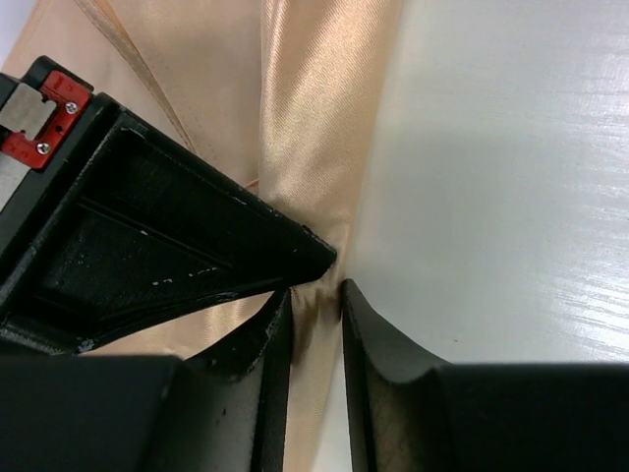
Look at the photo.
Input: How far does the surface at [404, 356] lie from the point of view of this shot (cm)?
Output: 7.9 centimeters
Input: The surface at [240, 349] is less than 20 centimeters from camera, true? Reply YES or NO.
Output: YES
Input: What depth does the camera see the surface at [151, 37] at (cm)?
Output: 17.8 centimeters
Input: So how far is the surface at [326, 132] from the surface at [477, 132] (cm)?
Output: 5.0 centimeters
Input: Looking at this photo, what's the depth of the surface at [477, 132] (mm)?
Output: 120 millimeters
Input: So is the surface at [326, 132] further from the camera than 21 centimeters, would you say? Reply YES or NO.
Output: NO
